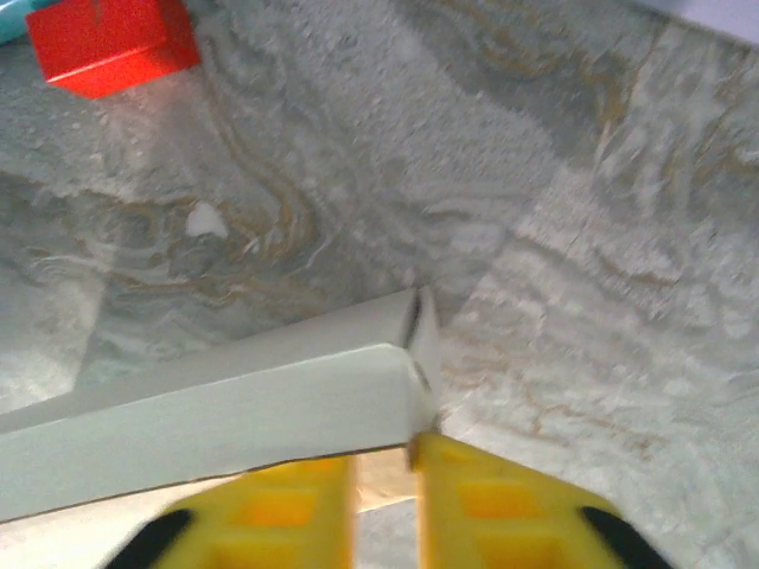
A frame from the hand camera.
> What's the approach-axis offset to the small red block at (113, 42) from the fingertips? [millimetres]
around 151 millimetres
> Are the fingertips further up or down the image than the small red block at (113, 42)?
down
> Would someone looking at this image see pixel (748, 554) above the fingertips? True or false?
false
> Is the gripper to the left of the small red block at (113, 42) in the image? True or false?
false
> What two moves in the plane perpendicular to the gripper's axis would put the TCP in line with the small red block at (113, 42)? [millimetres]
left by 114 millimetres and up by 82 millimetres
